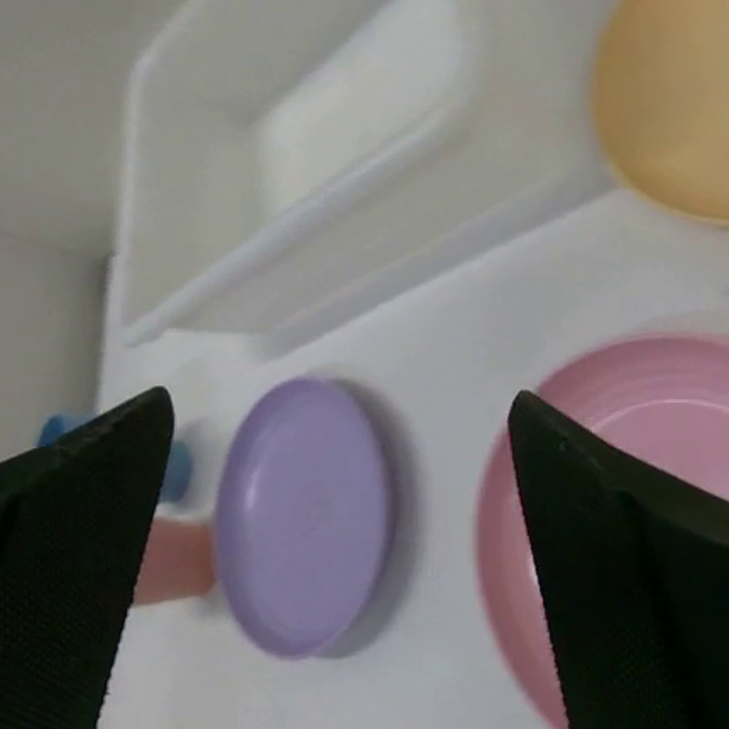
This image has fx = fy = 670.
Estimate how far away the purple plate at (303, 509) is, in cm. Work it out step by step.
True size ≈ 20.2 cm
Edges: (296, 657), (309, 379)
Size in pixels = √((309 − 296)² + (657 − 379)²) = 278 px
Distance from the camera = focal length × true size / size in pixels = 670 × 20.2 / 278 = 48.7 cm
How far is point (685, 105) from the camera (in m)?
0.356
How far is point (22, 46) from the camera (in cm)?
62.5
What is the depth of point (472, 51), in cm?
31.1
